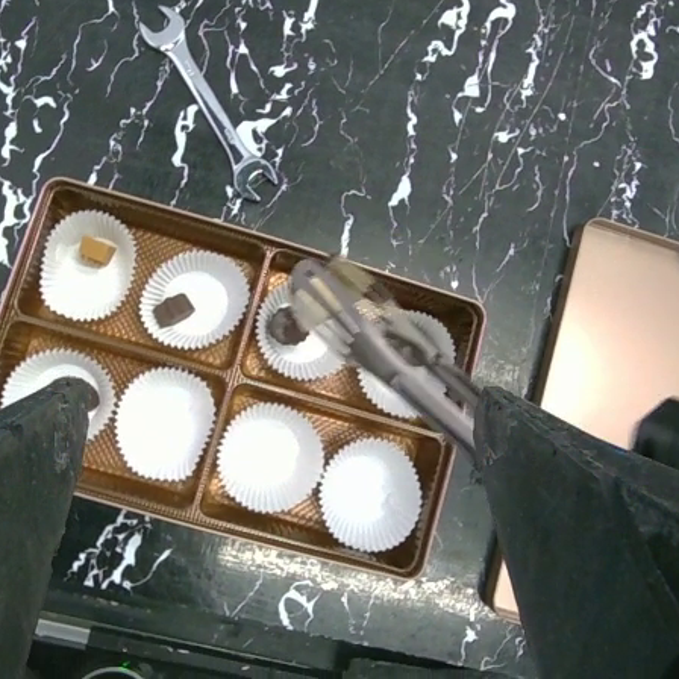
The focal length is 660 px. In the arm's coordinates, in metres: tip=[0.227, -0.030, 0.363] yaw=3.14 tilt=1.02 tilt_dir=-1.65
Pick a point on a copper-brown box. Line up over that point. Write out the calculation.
Copper-brown box: at (168, 231)
Going straight down, the gripper lands at: (231, 408)
Gap right in the image ≈ -0.047 m
Gap up in the image ≈ 0.127 m
Image right, in the arm's axes = (cos(yaw), sin(yaw)) = (cos(3.14), sin(3.14)) = (-1.000, 0.002)
Image up, in the arm's axes = (-sin(yaw), cos(yaw)) = (-0.002, -1.000)
Move = gap right × image right + gap up × image up = -0.047 × (-1.000, 0.002) + 0.127 × (-0.002, -1.000) = (0.047, -0.127) m
Goal = tip + move = (0.227, -0.030) + (0.047, -0.127) = (0.274, -0.157) m
Length of the move = √(0.047² + (-0.127)²) = 0.135 m
Lined up before moving (within 0.02 m)? 0.135 ≥ 0.02, so no
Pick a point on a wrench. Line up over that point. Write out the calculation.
Wrench: at (253, 167)
Going straight down, the gripper lands at: (231, 408)
Gap right in the image ≈ 0.016 m
Gap up in the image ≈ 0.185 m
Image right, in the arm's axes = (cos(yaw), sin(yaw)) = (cos(3.14), sin(3.14)) = (-1.000, 0.002)
Image up, in the arm's axes = (-sin(yaw), cos(yaw)) = (-0.002, -1.000)
Move = gap right × image right + gap up × image up = 0.016 × (-1.000, 0.002) + 0.185 × (-0.002, -1.000) = (-0.016, -0.185) m
Goal = tip + move = (0.227, -0.030) + (-0.016, -0.185) = (0.211, -0.215) m
Length of the move = √((-0.016)² + (-0.185)²) = 0.186 m
Lined up before moving (within 0.02 m)? 0.186 ≥ 0.02, so no
